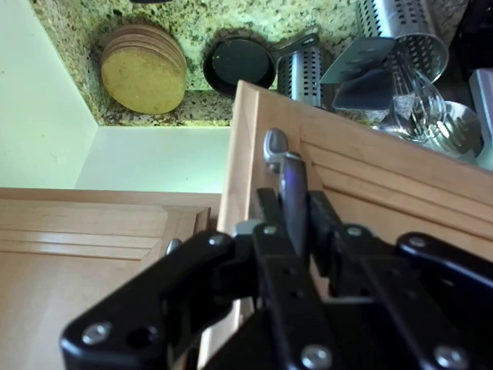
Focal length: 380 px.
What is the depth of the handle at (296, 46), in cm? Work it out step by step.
True size ≈ 10.3 cm
Edge pixels: (273, 58), (318, 36)
Size in pixels = √((318 - 273)² + (58 - 36)²) = 50 px
Distance = focal length × true size / size in pixels = 380 × 10.3 / 50 = 78.3 cm
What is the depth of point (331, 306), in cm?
9.5
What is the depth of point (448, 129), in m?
0.604
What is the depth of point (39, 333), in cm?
32.0
